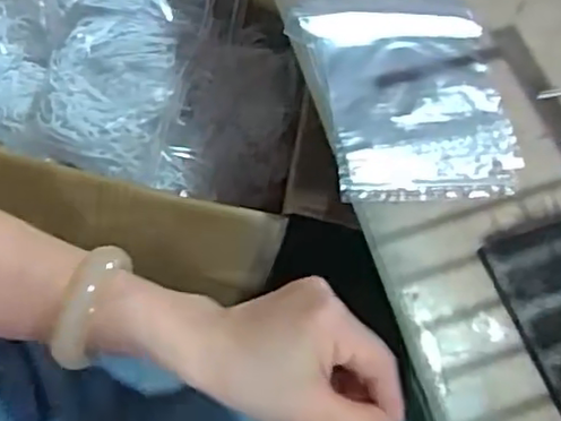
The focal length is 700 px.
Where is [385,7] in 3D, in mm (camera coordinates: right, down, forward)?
(79, -155, 531)

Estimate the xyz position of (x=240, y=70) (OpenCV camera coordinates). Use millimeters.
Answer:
(-44, -151, 741)

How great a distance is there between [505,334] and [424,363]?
2.14 inches

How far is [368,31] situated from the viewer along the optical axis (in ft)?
1.705

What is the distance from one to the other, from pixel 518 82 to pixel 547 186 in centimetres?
8.5

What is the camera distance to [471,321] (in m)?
0.455

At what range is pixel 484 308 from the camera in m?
0.459

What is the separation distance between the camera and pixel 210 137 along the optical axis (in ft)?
2.310

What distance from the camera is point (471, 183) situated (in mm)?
488

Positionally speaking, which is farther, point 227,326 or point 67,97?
point 67,97

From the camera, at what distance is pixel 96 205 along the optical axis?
1.811ft

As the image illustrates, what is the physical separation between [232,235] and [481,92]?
21.4 centimetres

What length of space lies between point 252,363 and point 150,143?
0.360 meters

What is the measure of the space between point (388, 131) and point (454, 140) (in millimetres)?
45

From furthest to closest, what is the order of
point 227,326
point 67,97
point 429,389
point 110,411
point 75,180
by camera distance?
point 67,97 → point 75,180 → point 110,411 → point 429,389 → point 227,326

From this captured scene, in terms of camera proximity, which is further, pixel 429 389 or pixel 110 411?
pixel 110 411

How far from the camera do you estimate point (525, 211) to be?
484mm

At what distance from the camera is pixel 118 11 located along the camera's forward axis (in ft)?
2.335

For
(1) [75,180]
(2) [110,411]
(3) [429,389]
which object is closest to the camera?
(3) [429,389]

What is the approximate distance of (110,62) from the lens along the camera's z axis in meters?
0.697

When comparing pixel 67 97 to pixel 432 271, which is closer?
pixel 432 271

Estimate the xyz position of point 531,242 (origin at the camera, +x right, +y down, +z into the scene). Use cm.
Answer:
(15.9, 1.9, 47.4)

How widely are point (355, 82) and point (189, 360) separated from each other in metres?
0.240
